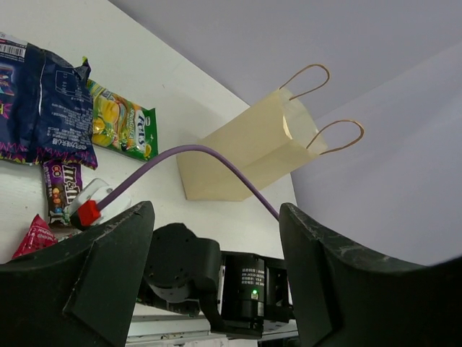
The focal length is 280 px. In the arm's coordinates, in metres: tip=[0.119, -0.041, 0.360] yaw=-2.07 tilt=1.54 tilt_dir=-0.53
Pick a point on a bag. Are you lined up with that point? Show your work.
Bag: pixel (273, 137)
Spot straight below the gripper: (6, 305)
Error right in the picture ~ 0.230 m
Error up in the picture ~ 0.282 m
Picture right, in the arm's axes = (cos(yaw), sin(yaw)) = (cos(-2.07), sin(-2.07)) = (-0.479, -0.878)
Picture up, in the arm's axes = (-sin(yaw), cos(yaw)) = (0.878, -0.479)
Move = error right * picture right + error up * picture up = 0.230 * (-0.479, -0.878) + 0.282 * (0.878, -0.479) = (0.137, -0.337) m
Goal = tip + move = (0.119, -0.041) + (0.137, -0.337) = (0.256, -0.378) m
Length of the move = sqrt(0.137**2 + (-0.337)**2) = 0.364 m
Lined up (within 0.02 m)? 0.364 >= 0.02, so no
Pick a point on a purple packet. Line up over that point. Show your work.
Purple packet: pixel (63, 177)
Spot straight below the gripper: (6, 305)
Error right in the picture ~ -0.006 m (as if seen from straight overhead; perspective puts the point's pixel right of the landing spot)
Error up in the picture ~ 0.176 m
Picture right, in the arm's axes = (cos(yaw), sin(yaw)) = (cos(-2.07), sin(-2.07)) = (-0.479, -0.878)
Picture up, in the arm's axes = (-sin(yaw), cos(yaw)) = (0.878, -0.479)
Move = error right * picture right + error up * picture up = -0.006 * (-0.479, -0.878) + 0.176 * (0.878, -0.479) = (0.157, -0.079) m
Goal = tip + move = (0.119, -0.041) + (0.157, -0.079) = (0.276, -0.120) m
Length of the move = sqrt(0.157**2 + (-0.079)**2) = 0.176 m
Already lined up (within 0.02 m)? 0.176 >= 0.02, so no
